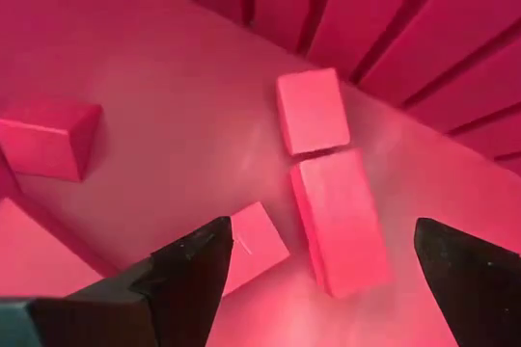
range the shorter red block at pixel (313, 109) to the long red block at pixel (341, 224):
5.7 centimeters.
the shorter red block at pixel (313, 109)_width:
3.2 centimeters.
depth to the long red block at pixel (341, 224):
14.8 centimeters.
